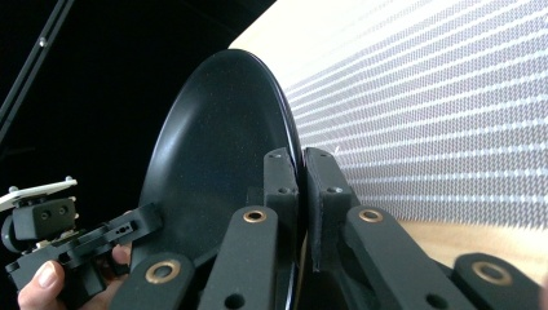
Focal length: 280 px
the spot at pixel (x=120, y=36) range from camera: 1075 mm
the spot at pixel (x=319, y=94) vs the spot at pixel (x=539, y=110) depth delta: 149 mm
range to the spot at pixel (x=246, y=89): 174 mm
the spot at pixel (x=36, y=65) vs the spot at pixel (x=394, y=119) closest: the spot at pixel (x=394, y=119)
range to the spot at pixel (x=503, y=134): 146 mm
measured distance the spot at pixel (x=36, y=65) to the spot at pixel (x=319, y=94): 1043 mm
